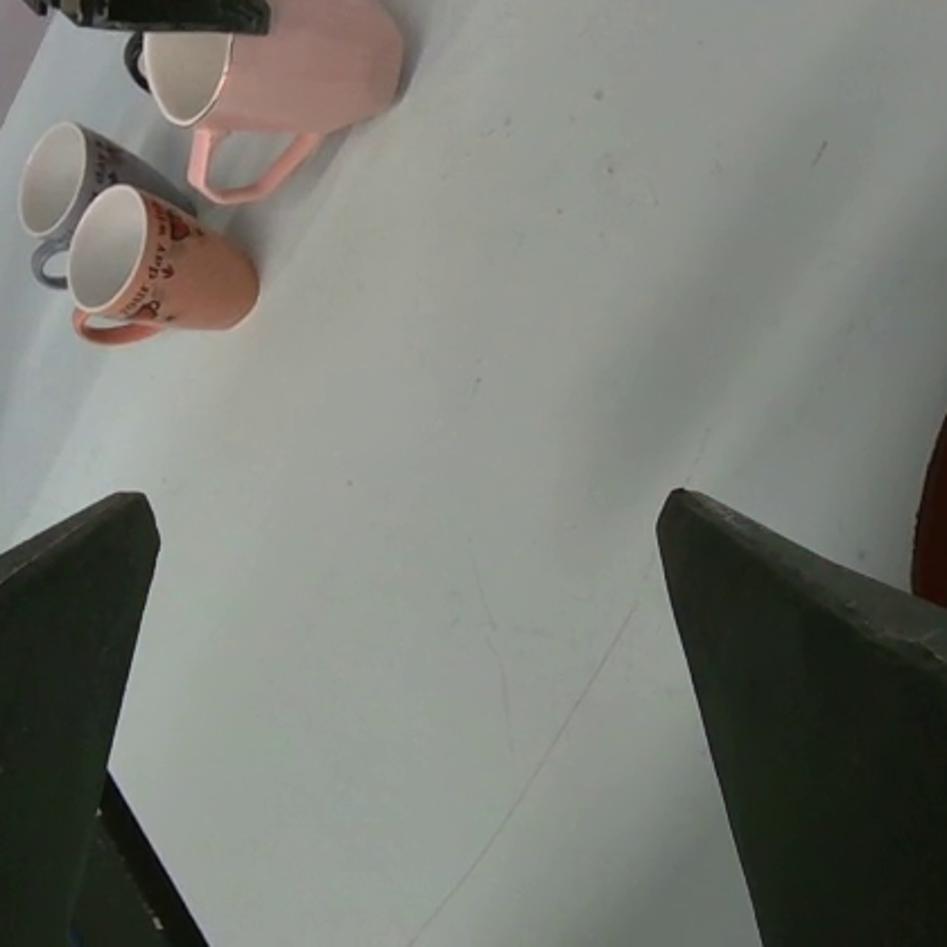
If this photo were printed and then turned round through a half circle, which side would the pink handle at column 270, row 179 be on, left or right? right
Which way should I slide the picture under the crop box to centre the pink handle, left or right? right
Should the operator aim the camera further right or left to push the pink mug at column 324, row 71 out of the frame sooner? right
